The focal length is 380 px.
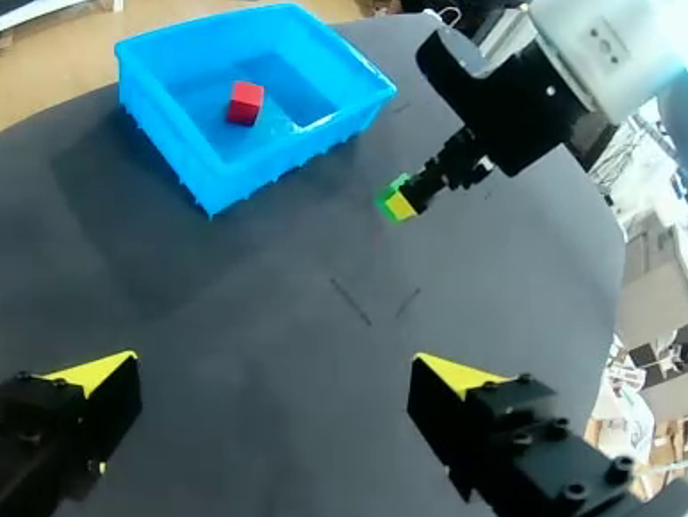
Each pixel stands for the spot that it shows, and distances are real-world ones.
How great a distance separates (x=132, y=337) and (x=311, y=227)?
0.174 metres

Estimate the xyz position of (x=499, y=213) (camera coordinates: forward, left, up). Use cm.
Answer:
(46.6, -20.9, 5.5)

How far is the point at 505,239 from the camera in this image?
0.447 m

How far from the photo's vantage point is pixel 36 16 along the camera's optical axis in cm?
100.2

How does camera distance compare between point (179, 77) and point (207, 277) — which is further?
point (179, 77)

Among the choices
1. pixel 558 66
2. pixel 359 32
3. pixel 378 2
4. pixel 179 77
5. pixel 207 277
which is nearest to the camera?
pixel 558 66

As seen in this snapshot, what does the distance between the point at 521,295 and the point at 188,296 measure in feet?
1.208

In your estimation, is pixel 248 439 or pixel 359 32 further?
pixel 359 32

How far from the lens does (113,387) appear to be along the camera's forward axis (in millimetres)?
83

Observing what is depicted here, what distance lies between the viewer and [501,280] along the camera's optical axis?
41.2cm

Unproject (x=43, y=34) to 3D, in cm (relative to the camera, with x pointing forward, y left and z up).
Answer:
(99.5, 124.4, 95.0)

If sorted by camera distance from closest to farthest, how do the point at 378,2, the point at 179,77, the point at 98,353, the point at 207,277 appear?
the point at 98,353 < the point at 207,277 < the point at 179,77 < the point at 378,2

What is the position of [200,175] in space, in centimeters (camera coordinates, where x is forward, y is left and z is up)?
(25.5, 10.4, 6.0)

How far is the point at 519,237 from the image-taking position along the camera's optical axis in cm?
46.5

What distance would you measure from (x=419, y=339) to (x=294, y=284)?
12.4 centimetres

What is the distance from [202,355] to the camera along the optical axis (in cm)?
24.3

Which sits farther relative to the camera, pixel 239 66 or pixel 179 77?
pixel 239 66

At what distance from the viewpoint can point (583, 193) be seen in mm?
654

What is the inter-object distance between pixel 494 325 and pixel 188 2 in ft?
6.319

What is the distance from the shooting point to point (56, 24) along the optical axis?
1.042m

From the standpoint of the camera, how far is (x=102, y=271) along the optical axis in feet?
0.760

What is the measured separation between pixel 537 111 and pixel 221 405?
0.933 ft

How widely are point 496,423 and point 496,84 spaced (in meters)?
0.210
